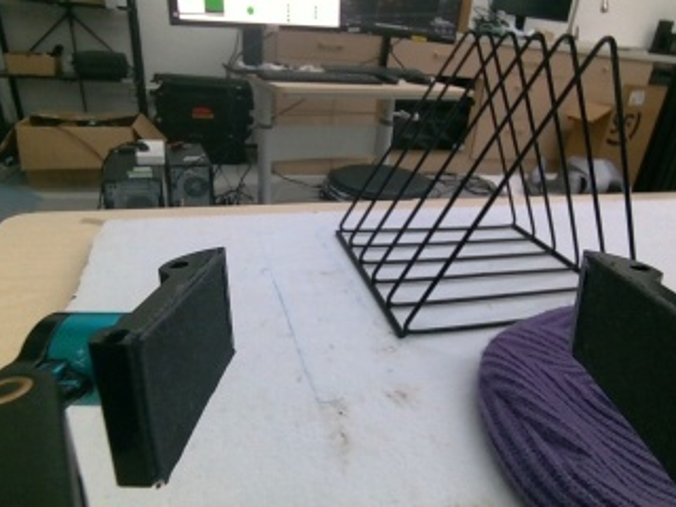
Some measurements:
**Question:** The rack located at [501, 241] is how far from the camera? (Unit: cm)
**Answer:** Estimated at 43.5 cm.

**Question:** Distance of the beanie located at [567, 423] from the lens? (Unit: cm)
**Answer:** Depth: 19.3 cm.

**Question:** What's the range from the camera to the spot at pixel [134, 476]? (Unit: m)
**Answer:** Depth: 0.070 m.

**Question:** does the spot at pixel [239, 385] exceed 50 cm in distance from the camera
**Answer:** no

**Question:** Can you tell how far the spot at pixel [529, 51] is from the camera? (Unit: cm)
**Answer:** About 277.5 cm from the camera.

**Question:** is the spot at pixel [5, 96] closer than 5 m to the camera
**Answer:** yes

